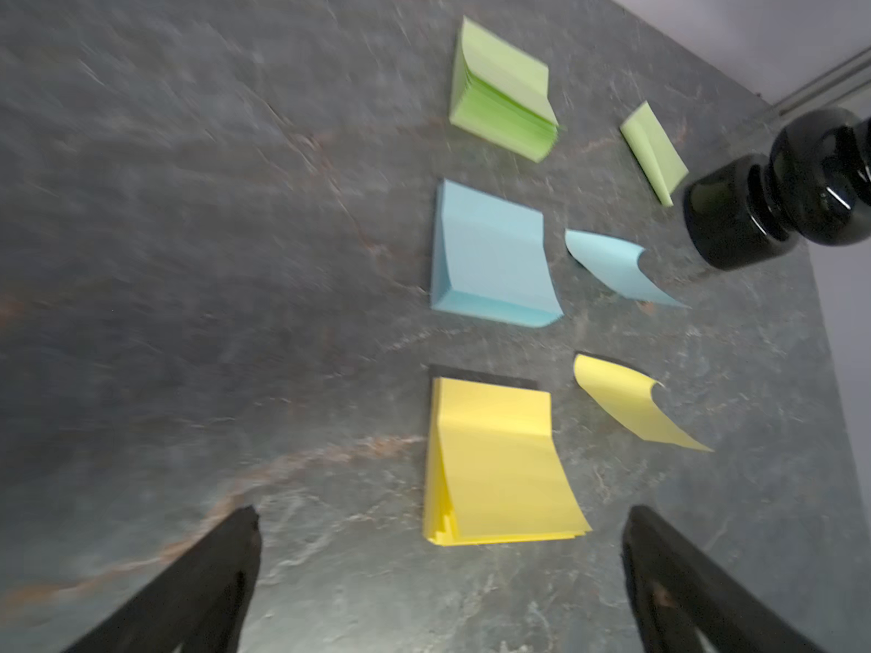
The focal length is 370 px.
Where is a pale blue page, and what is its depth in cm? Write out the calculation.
Location: (606, 255)
Opposite edges: (613, 289), (639, 246)
Apparent size = √((639 - 613)² + (289 - 246)²) = 50 px
Physical size ≈ 4.2 cm
Distance = focal length · physical size / apparent size = 370 · 4.2 / 50 = 31.1 cm
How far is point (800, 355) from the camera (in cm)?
38.3
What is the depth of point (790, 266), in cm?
41.3
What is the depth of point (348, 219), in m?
0.22
